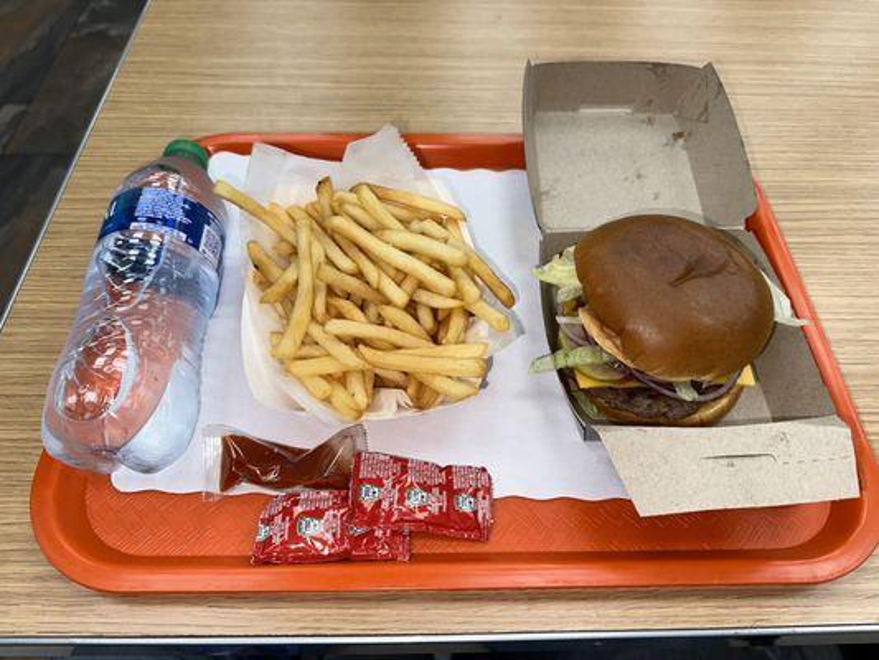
I'm wondering how far the cardboard burger box at [705, 183] is from the toasted bun at [673, 297]. -> 148 mm
I'm wondering how far the pile of french fries at [373, 294] is from the clear water bottle at [142, 322]. -> 118 mm
I'm wondering how far point [845, 253] is from the cheese slice at [632, 383]. -> 181 mm
